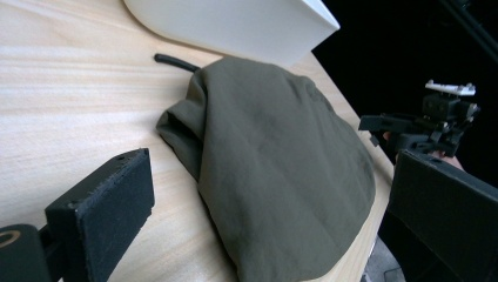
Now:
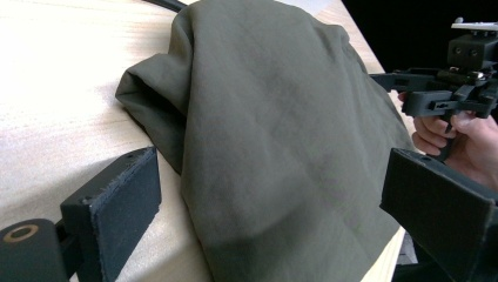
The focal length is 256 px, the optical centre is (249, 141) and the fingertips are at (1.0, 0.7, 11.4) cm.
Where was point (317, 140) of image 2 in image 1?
[290, 155]
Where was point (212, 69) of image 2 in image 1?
[219, 109]
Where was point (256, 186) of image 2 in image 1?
[252, 184]
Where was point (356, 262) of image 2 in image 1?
[327, 248]
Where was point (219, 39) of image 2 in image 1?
[223, 89]
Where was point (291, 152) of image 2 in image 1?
[273, 161]
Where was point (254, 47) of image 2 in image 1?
[244, 94]
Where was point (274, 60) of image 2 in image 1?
[258, 102]
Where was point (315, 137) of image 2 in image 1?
[289, 153]
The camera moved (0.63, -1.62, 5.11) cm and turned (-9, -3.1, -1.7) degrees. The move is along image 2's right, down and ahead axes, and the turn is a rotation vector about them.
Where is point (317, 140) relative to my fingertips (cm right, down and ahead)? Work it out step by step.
Same point in image 1: (290, 155)
Lens distortion: small
With the camera's turn undone = (290, 155) rotated by (9, 3.1, 1.7) degrees = (305, 116)
Parallax in y = 116 − 140 = -24 px
Pixels from centre = 116 − 141 = -25 px
Depth = (focal length × move down − pixels from centre × move ahead) ÷ parallax = (256 × (-1.62) − (-25) × 5.11) ÷ (-24) = (-414.72 − (-127.75)) ÷ (-24) = -286.97 ÷ (-24) = 12.0 cm
Right of the camera = (x − centre x) × depth ÷ focal length = (317 − 249) × 12.0 ÷ 256 = 3.2 cm
Down from the camera = (y − centre y) × depth ÷ focal length = (140 − 141) × 12.0 ÷ 256 = 0.0 cm
From the fingertips = (right, down, depth) − fingertips = (3.2, 0.0, 12.0) − (1.0, 0.7, 11.4) = (2.2, -0.7, 0.6) cm
Between the fingers? maybe
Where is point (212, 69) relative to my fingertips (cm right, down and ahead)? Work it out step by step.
Same point in image 1: (219, 109)
Lens distortion: small
With the camera's turn undone = (219, 109) rotated by (9, 3.1, 1.7) degrees = (234, 67)
Parallax in x = 234 − 212 = 22 px
Pixels from centre = 234 − 249 = -15 px
Depth = (focal length × move right − pixels from centre × move ahead) ÷ parallax = (256 × 0.63 − (-15) × 5.11) ÷ 22 = (161.28 − (-76.65)) ÷ 22 = 237.93 ÷ 22 = 10.8 cm
Right of the camera = (x − centre x) × depth ÷ focal length = (212 − 249) × 10.8 ÷ 256 = -1.6 cm
Down from the camera = (y − centre y) × depth ÷ focal length = (69 − 141) × 10.8 ÷ 256 = -3.0 cm
From the fingertips = (right, down, depth) − fingertips = (-1.6, -3.0, 10.8) − (1.0, 0.7, 11.4) = (-2.6, -3.7, -0.6) cm
Between the fingers? no
